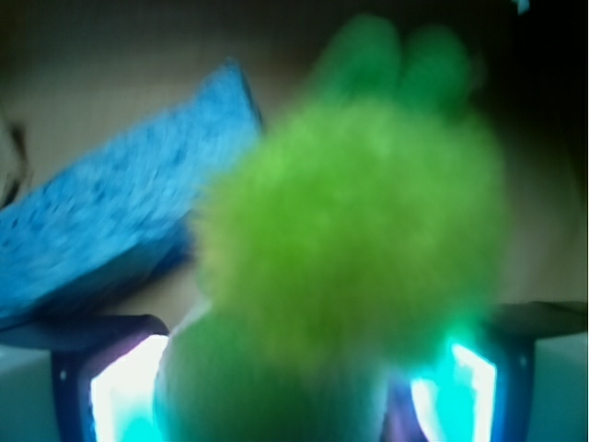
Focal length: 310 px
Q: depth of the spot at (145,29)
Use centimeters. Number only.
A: 9.1
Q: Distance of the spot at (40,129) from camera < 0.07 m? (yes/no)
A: no
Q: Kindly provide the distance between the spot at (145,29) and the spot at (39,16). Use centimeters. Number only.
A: 3.8
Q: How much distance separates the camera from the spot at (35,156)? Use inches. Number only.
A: 3.6
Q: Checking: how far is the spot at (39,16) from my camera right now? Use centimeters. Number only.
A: 8.8
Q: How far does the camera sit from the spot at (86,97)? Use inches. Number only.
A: 3.7
